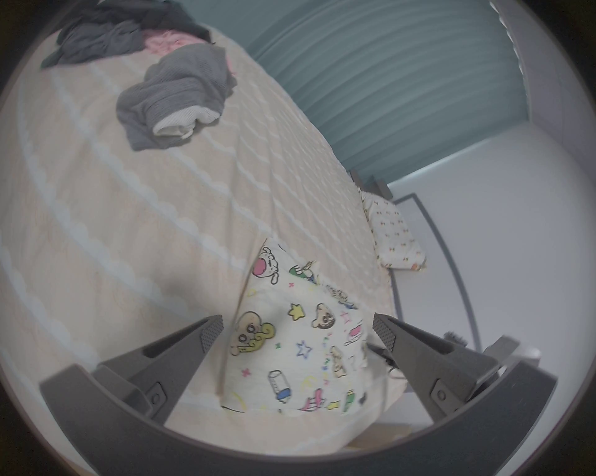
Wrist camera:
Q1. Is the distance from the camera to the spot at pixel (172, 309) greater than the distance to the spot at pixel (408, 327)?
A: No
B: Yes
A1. B: Yes

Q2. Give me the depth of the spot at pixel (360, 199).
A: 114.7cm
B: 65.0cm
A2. A: 114.7cm

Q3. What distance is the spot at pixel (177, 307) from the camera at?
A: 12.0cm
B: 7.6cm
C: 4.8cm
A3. A: 12.0cm

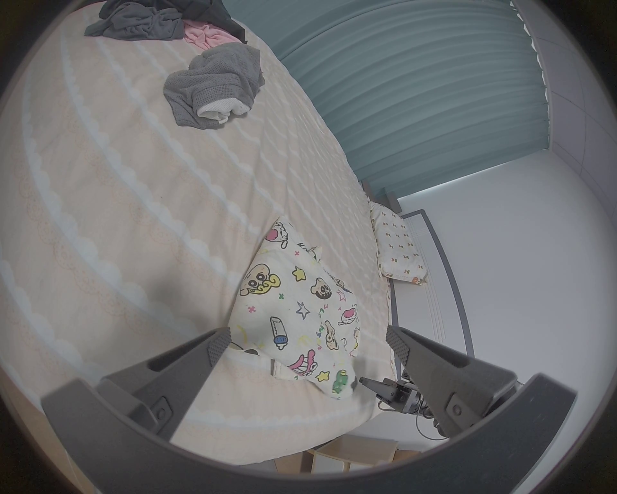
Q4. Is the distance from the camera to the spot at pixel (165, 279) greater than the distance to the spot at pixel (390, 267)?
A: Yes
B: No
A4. B: No

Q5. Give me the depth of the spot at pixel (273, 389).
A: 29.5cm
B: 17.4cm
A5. B: 17.4cm

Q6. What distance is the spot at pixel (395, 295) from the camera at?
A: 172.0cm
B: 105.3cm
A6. B: 105.3cm

